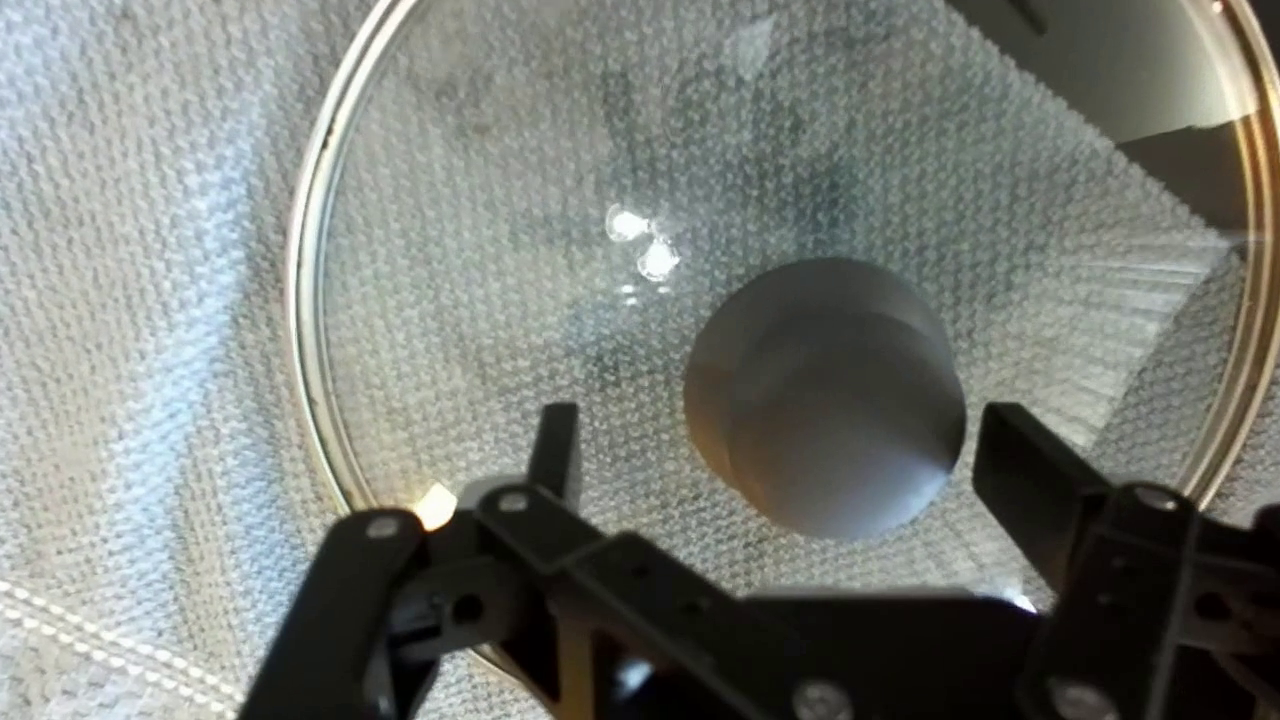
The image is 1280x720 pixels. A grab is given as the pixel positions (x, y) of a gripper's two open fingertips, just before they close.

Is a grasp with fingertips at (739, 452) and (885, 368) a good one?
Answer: No

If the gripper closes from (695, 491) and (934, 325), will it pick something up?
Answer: Yes

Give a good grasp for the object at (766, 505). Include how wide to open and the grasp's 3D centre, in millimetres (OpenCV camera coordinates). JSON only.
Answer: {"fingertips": [[634, 354], [971, 426]], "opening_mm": 84, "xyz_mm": [38, 7, 173]}

